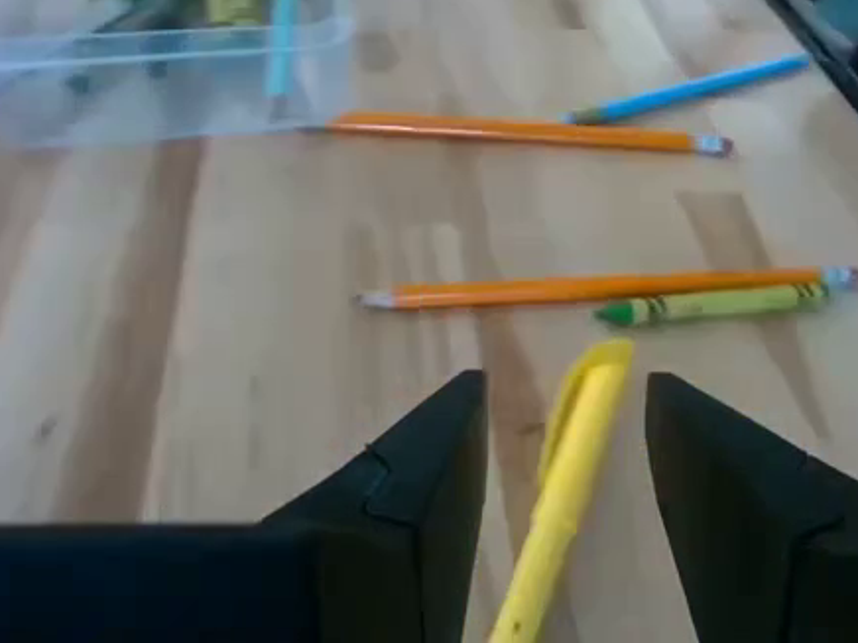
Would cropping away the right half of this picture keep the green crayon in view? no
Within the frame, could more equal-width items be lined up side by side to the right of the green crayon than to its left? no
